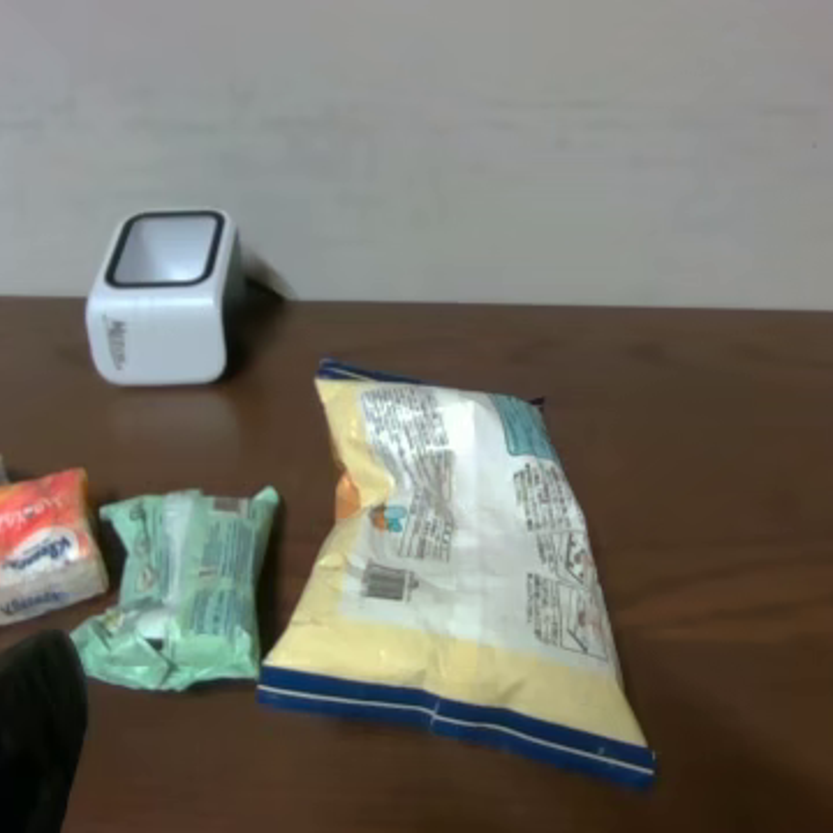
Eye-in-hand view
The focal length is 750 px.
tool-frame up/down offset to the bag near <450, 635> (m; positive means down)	0.10
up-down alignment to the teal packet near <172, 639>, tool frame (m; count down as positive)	0.12
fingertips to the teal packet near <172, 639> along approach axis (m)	0.14
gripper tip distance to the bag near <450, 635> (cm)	15
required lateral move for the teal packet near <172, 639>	left
